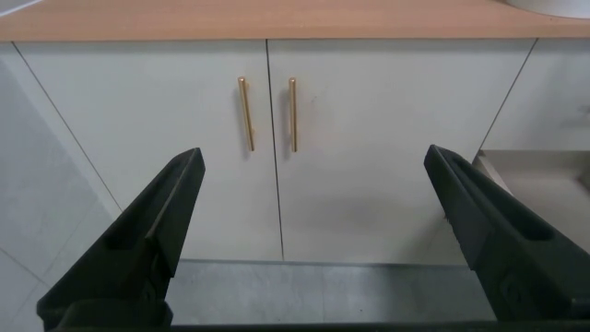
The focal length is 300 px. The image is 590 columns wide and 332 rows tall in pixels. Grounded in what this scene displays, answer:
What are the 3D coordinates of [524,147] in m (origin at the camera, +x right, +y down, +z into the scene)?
(0.449, -0.042, 0.576)

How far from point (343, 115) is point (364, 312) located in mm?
644

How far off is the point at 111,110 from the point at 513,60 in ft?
2.22

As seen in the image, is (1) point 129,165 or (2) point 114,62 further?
(1) point 129,165

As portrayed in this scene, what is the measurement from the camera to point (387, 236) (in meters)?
0.79

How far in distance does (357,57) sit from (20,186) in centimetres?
61.8

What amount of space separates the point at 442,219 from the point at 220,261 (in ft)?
2.28

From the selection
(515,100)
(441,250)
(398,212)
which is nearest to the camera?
(515,100)

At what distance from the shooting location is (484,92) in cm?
49.5

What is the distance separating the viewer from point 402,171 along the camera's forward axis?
62.8 centimetres

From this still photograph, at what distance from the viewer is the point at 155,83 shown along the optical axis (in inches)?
19.53

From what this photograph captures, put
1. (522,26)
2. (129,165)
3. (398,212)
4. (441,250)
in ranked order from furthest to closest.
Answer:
(441,250), (398,212), (129,165), (522,26)

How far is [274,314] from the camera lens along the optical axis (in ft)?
2.91

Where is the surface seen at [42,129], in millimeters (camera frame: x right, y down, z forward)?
(-474, -73, 558)

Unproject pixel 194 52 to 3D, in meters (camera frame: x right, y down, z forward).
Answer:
(-0.151, -0.178, 0.455)

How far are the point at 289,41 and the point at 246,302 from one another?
77.3 centimetres

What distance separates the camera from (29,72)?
494 mm

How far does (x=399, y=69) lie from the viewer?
46.9cm

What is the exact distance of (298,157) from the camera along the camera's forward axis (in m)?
0.60

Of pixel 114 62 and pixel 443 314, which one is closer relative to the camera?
pixel 114 62

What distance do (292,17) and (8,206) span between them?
22.33 inches

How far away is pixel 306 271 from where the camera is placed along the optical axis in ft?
3.21
